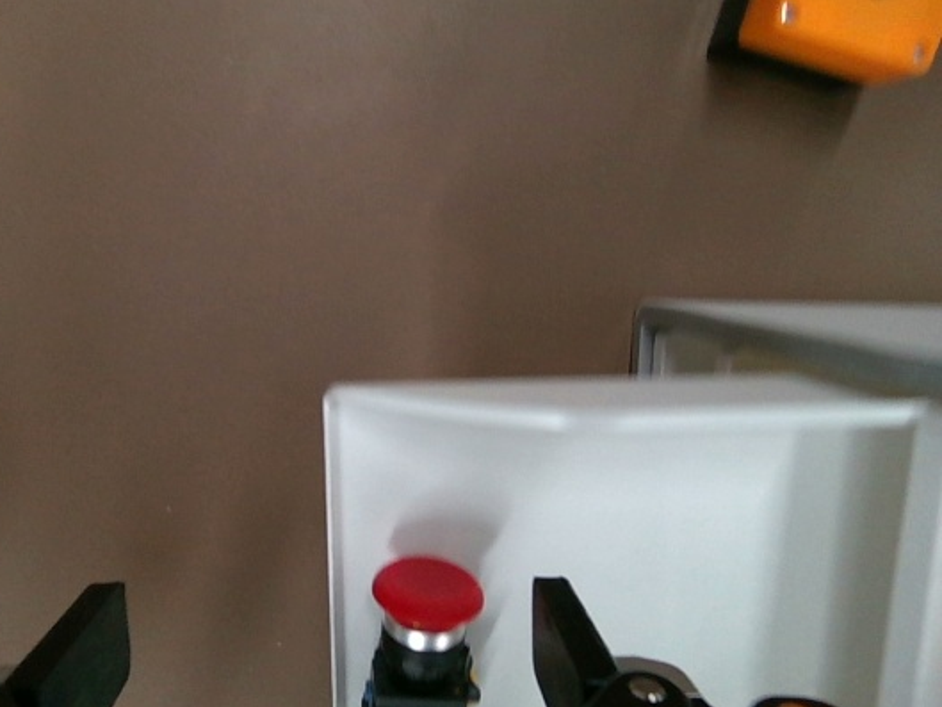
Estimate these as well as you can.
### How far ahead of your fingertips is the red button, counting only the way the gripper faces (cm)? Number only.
6.2

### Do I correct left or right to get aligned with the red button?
right

